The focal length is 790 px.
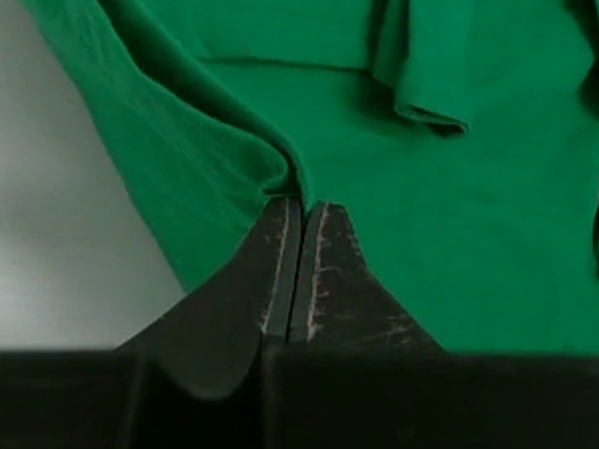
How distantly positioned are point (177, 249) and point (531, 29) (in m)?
0.216

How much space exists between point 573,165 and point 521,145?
1.61 inches

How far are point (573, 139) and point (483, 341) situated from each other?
116mm

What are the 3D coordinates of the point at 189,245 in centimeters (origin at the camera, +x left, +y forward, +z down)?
(3.6, 26.5, 0.6)

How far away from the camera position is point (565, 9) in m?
0.388

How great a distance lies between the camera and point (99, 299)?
0.873 ft

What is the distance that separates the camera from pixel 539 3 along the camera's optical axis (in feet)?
1.242

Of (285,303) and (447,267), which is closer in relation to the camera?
(285,303)

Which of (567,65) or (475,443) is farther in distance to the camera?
(567,65)

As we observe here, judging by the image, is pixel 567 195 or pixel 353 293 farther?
pixel 567 195

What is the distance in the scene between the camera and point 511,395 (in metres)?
0.034

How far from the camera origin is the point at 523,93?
372 mm

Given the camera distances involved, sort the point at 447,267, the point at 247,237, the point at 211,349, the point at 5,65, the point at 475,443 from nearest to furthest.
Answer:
the point at 475,443
the point at 211,349
the point at 247,237
the point at 5,65
the point at 447,267

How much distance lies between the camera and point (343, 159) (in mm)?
313

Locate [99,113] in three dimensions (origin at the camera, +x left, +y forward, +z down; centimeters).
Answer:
(6.2, 24.7, -3.5)

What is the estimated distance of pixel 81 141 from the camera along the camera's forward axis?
0.257m

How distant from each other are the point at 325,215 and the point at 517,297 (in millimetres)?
270

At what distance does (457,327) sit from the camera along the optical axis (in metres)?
0.358

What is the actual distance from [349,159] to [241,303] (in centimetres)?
22.4

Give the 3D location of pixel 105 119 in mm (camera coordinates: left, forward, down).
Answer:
(61, 247, -33)

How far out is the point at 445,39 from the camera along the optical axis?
32.6 cm

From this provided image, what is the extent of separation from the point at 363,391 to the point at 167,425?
16 millimetres

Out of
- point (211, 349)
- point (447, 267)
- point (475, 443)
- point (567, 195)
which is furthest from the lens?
point (567, 195)
